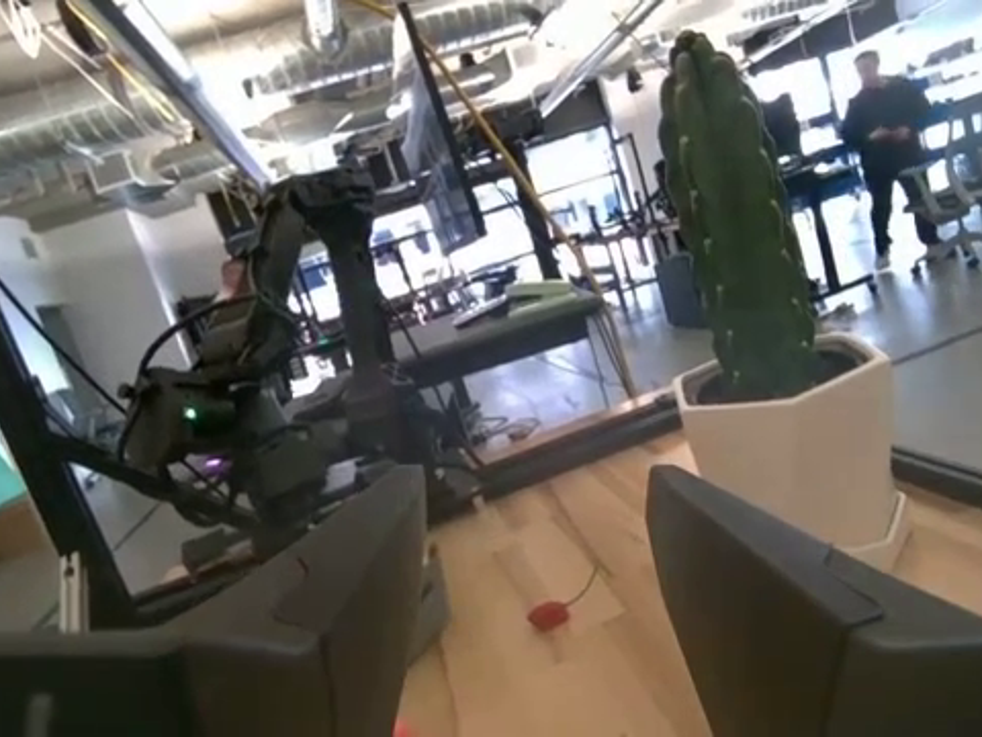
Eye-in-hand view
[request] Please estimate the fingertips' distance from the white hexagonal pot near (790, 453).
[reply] 34.5 centimeters.
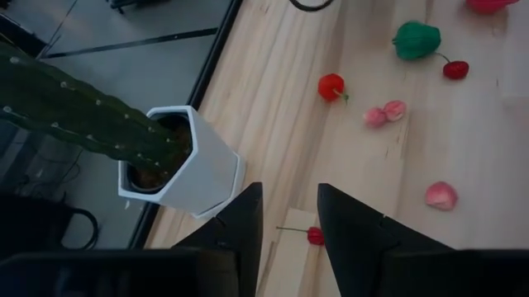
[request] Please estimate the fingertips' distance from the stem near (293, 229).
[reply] 27.0 centimeters.
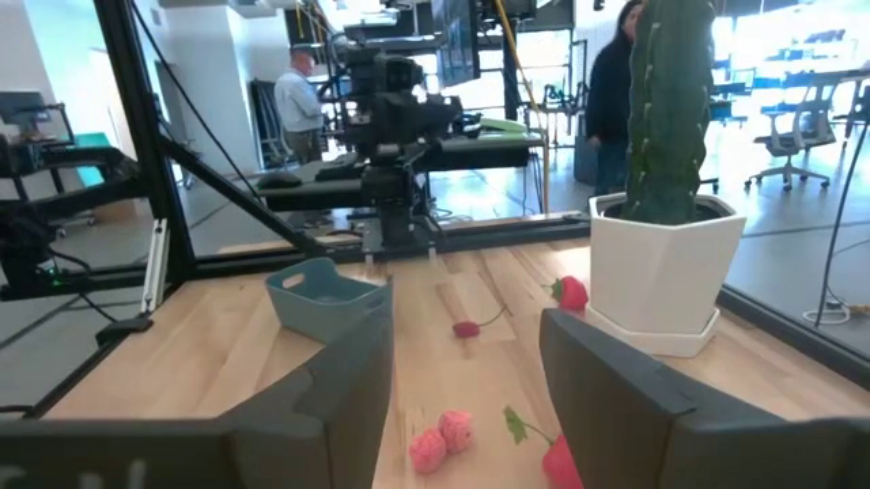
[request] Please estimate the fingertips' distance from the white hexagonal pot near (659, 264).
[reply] 34.4 centimeters.
